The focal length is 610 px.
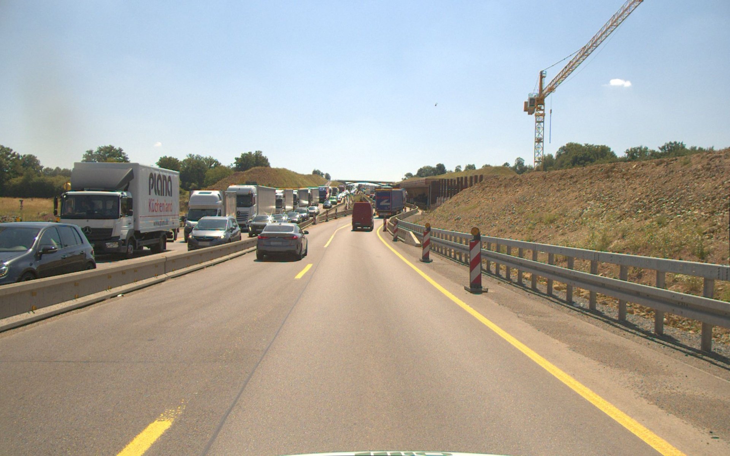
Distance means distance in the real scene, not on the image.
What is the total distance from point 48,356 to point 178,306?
4.31 meters

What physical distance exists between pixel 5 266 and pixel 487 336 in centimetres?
803

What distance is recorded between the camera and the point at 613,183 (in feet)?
105

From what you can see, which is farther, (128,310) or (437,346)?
(128,310)

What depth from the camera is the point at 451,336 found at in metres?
8.79

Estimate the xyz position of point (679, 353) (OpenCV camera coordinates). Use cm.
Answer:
(407, 163, 811)

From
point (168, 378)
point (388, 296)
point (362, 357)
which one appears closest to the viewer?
point (168, 378)

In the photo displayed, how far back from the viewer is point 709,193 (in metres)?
21.9

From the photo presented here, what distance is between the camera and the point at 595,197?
104 ft

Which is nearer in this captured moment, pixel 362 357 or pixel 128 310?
pixel 362 357

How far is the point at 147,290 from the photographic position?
45.8 feet

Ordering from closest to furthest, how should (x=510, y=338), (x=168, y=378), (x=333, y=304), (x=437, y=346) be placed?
(x=168, y=378) → (x=437, y=346) → (x=510, y=338) → (x=333, y=304)

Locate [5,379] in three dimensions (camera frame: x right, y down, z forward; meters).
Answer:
(-3.56, 1.45, 5.98)

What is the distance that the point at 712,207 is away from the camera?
67.5 feet

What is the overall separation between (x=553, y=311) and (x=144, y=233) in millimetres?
18560

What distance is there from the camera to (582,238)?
25.8 metres

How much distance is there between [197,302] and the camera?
11.9 meters

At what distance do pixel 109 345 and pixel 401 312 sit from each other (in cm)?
506

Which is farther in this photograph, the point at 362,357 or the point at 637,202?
the point at 637,202

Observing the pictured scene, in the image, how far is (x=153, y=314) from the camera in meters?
10.4

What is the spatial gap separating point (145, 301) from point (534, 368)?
815cm

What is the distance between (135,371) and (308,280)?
1034cm

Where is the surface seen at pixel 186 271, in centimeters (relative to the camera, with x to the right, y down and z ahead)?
(-531, 129, 1765)
